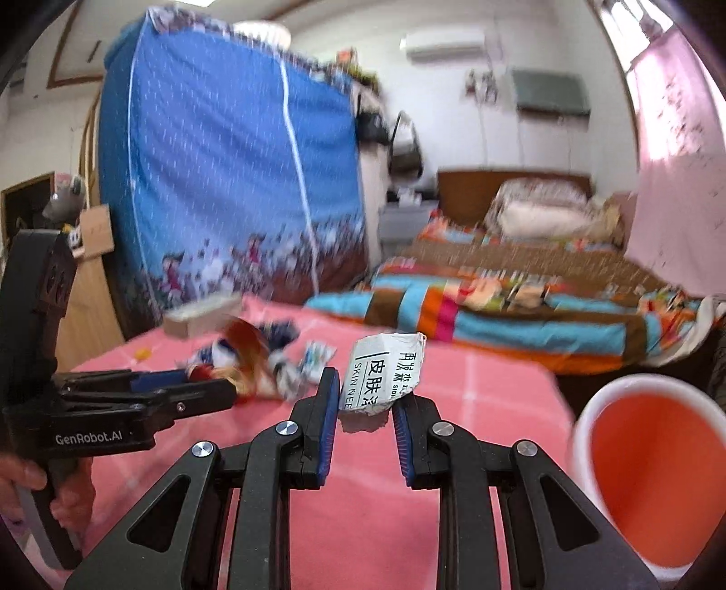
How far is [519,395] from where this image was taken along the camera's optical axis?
219 millimetres

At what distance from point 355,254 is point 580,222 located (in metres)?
1.554

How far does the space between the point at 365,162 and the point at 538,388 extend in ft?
6.661

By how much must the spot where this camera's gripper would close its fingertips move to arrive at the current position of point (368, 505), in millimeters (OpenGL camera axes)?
(4, -80, -2)

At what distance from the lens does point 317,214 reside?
1.323 m

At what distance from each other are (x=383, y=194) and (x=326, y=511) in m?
2.361

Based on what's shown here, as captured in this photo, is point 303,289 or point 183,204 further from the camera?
point 303,289

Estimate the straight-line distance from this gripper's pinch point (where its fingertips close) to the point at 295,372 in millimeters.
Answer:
122

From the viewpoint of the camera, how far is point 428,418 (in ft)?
0.274

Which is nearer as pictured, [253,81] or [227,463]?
[227,463]

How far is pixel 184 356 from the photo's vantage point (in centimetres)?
30.5

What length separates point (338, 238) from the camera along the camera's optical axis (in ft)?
5.033

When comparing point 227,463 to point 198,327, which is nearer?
point 227,463

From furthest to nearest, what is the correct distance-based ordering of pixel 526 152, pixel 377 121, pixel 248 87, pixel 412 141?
pixel 412 141 > pixel 526 152 > pixel 377 121 > pixel 248 87

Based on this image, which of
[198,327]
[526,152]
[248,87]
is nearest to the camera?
[198,327]

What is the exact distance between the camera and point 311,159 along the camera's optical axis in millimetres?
1253

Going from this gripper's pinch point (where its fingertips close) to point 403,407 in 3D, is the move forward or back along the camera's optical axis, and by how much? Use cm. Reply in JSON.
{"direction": "back", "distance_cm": 4.1}

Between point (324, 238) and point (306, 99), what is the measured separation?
31.18 inches

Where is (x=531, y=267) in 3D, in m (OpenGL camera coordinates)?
(0.703, 0.146, -0.983)

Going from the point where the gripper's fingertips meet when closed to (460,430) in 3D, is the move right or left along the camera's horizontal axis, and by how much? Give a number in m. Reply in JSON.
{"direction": "right", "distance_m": 0.029}

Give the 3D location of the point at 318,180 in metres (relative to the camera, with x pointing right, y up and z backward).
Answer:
(-0.209, 0.626, -1.320)

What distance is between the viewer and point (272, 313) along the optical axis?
0.427 metres

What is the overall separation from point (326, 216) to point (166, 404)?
1.398m

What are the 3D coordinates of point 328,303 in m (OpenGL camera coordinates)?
(-0.073, -0.002, -0.662)

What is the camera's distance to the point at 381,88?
2.138 metres

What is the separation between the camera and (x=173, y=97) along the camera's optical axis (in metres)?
0.574

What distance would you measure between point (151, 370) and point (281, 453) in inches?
12.55
